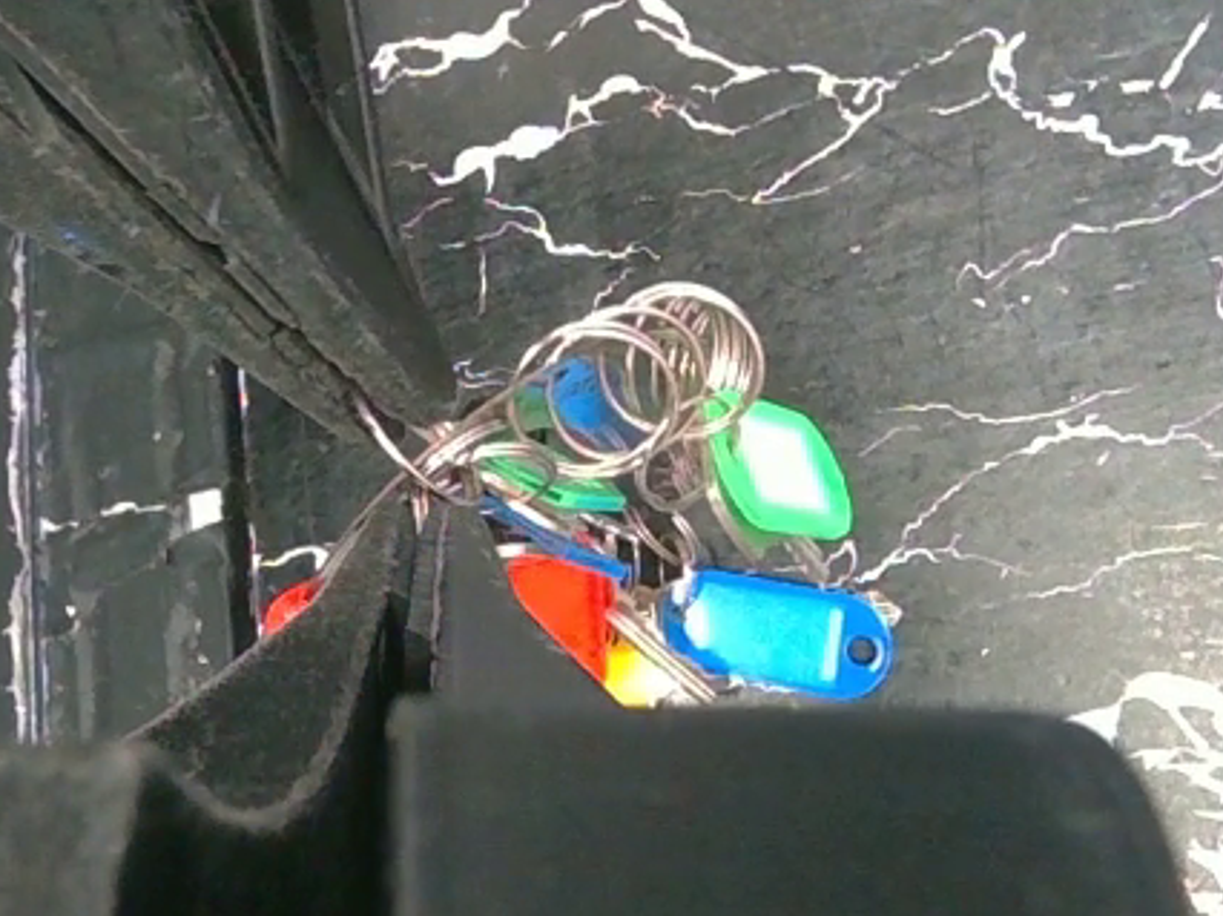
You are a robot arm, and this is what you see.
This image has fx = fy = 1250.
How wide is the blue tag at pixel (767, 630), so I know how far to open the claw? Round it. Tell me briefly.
Width-wise, the blue tag at pixel (767, 630) comes in at 2 cm.
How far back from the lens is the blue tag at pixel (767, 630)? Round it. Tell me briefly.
The camera is separated from the blue tag at pixel (767, 630) by 26 cm.
